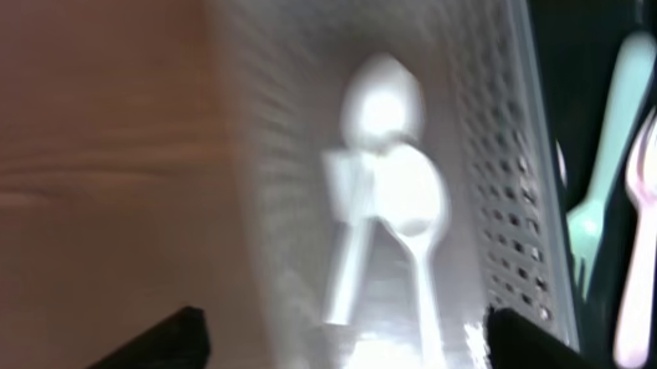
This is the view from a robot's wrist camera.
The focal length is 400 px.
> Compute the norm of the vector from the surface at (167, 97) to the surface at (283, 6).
Looks like 100 mm.
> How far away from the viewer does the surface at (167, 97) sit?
About 279 mm from the camera.
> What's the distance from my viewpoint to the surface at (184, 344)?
It's about 90 mm away.
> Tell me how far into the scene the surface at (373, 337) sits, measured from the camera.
The surface at (373, 337) sits about 273 mm away.
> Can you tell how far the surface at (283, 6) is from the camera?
Maybe 272 mm.
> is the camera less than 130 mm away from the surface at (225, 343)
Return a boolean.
false
